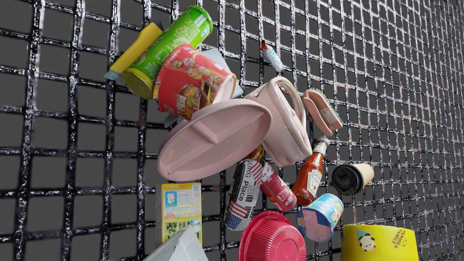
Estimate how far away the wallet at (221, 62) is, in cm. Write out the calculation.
Opposite edges: (208, 50), (240, 96)
Real size parallel to the image plane ≈ 12.1 cm
Size in the image = √((240 − 208)² + (96 − 50)²) = 56 px
Focal length ≈ 330 px
Distance from the camera = focal length × real size / size in the image = 330 × 12.1 / 56 = 71.3 cm
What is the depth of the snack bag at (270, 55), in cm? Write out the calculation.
Opposite edges: (260, 44), (283, 74)
Real size parallel to the image plane ≈ 9.7 cm
Size in the image = √((283 − 260)² + (74 − 44)²) = 38 px
Distance from the camera = focal length × real size / size in the image = 330 × 9.7 / 38 = 84.2 cm
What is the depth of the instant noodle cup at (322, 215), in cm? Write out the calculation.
Opposite edges: (329, 193), (309, 239)
Real size parallel to the image plane ≈ 13.1 cm
Size in the image = √((329 − 309)² + (239 − 193)²) = 50 px
Distance from the camera = focal length × real size / size in the image = 330 × 13.1 / 50 = 86.5 cm
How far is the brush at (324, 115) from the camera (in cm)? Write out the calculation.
Opposite edges: (306, 89), (334, 130)
Real size parallel to the image plane ≈ 13.7 cm
Size in the image = √((334 − 306)² + (130 − 89)²) = 50 px
Distance from the camera = focal length × real size / size in the image = 330 × 13.7 / 50 = 90.4 cm
